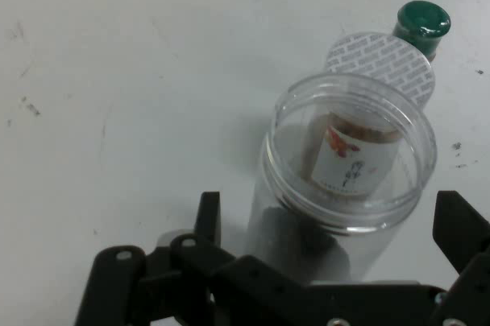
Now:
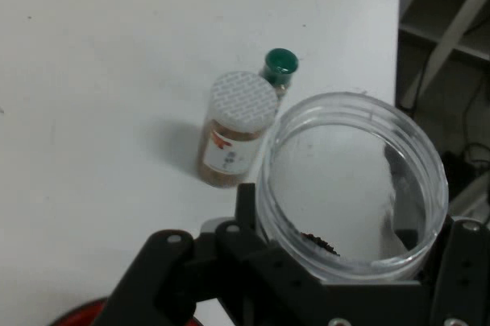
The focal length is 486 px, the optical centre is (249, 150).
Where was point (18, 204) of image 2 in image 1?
[53, 242]
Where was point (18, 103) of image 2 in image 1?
[57, 102]
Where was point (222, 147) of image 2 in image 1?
[343, 154]
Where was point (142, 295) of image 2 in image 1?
on the gripper
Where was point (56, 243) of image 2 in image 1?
hidden
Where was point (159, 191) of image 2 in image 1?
[247, 220]
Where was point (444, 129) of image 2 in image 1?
out of view
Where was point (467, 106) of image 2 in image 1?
out of view
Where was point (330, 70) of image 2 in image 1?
[473, 39]
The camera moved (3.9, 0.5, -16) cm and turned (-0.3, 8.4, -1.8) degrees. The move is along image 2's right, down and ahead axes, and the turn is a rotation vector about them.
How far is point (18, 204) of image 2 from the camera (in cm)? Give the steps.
Same point in image 1: (53, 242)
Lens distortion: small
With the camera's turn undone = (53, 242) rotated by (0.3, -8.4, 1.8) degrees = (-39, 238)
Disparity in x = -39 - 18 = -57 px
Pixels from centre = -39 - 249 = -288 px
Depth = (focal length · move right - pixels from centre · move ahead) / disparity = (486 · 3.9 - (-288) · (-16)) / (-57) = (1895.4 - 4608) / (-57) = -2712.6 / (-57) = 47.6 cm
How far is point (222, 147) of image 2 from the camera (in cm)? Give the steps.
Same point in image 1: (343, 154)
Lens distortion: small
With the camera's turn undone = (343, 154) rotated by (0.3, -8.4, 1.8) degrees = (270, 153)
Disparity in x = 270 - 222 = 48 px
Pixels from centre = 270 - 249 = 21 px
Depth = (focal length · move right - pixels from centre · move ahead) / disparity = (486 · 3.9 - 21 · (-16)) / 48 = (1895.4 - (-336)) / 48 = 2231.4 / 48 = 46.5 cm
